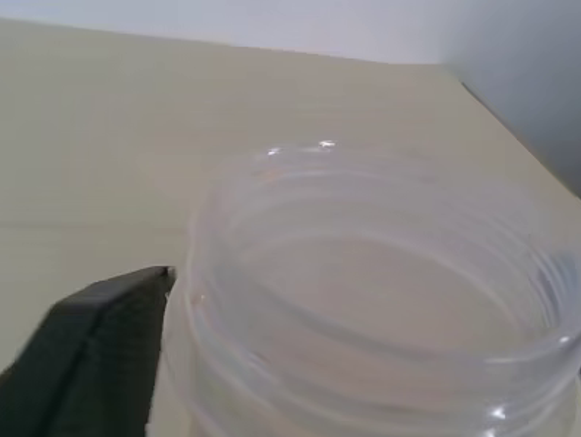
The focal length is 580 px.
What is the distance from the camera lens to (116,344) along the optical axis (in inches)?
2.99

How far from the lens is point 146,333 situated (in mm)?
89

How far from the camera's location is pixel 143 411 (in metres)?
0.09

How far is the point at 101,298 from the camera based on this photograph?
3.05 inches

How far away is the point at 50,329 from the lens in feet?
0.23

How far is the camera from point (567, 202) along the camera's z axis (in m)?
0.47
